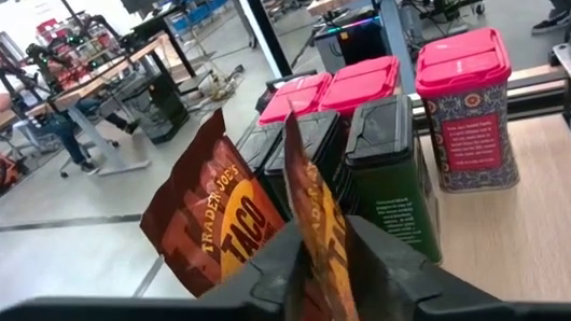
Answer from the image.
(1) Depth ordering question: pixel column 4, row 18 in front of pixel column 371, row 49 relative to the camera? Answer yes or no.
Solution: No.
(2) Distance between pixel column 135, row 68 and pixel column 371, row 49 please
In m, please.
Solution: About 2.49m apart.
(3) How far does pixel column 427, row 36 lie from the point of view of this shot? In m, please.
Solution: Somewhere near 2.67m.
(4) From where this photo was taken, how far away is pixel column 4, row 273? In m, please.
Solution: Looks like 2.63m.
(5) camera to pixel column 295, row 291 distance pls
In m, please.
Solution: Maybe 0.06m.
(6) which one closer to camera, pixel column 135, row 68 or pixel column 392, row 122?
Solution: It looks like pixel column 392, row 122 is nearer.
